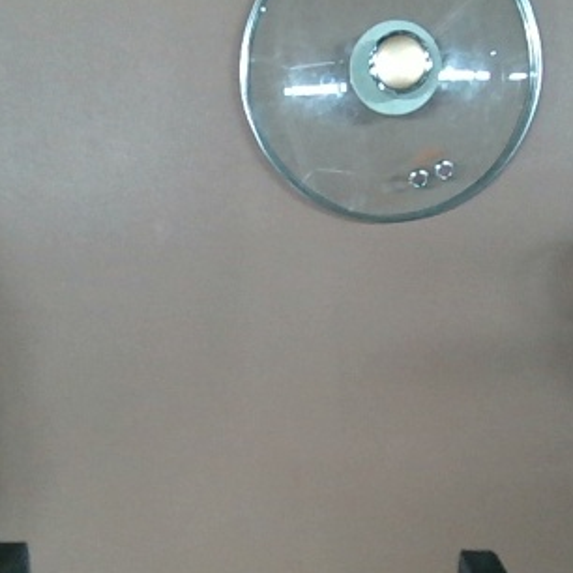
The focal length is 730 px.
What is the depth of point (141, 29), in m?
0.585
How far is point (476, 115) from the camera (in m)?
0.592
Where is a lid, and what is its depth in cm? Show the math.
Position in the image: (390, 68)
Edges: (242, 66), (540, 66)
Size in the image = 540 − 242 = 298 px
Actual size ≈ 24.1 cm
Depth = focal length × actual size ÷ size in the image = 730 × 24.1 ÷ 298 = 59.0 cm
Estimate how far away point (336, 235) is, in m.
0.612
